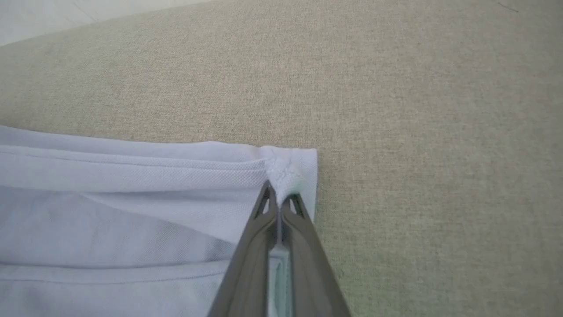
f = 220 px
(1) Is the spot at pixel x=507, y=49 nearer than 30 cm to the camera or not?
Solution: yes
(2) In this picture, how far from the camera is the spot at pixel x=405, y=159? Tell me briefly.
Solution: I'd say 14.6 cm.
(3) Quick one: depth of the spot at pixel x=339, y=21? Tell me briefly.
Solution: It's roughly 22.1 cm from the lens.
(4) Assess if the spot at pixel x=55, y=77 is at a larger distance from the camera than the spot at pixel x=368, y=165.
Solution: yes
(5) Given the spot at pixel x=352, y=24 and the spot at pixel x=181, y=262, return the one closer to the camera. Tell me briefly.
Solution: Should be the spot at pixel x=181, y=262.
